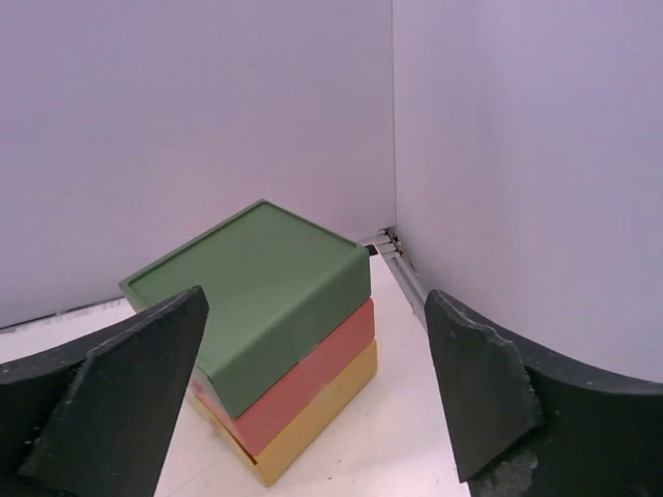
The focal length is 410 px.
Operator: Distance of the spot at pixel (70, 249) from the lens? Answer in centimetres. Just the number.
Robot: 68.7
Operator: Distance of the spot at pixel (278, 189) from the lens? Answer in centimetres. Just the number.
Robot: 72.3
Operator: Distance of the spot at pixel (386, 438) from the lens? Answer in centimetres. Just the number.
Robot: 48.8
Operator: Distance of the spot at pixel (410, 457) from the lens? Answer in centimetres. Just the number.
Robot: 46.8
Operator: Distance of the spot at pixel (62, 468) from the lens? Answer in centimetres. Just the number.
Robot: 7.3
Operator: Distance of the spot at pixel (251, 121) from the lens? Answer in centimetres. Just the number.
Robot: 63.8
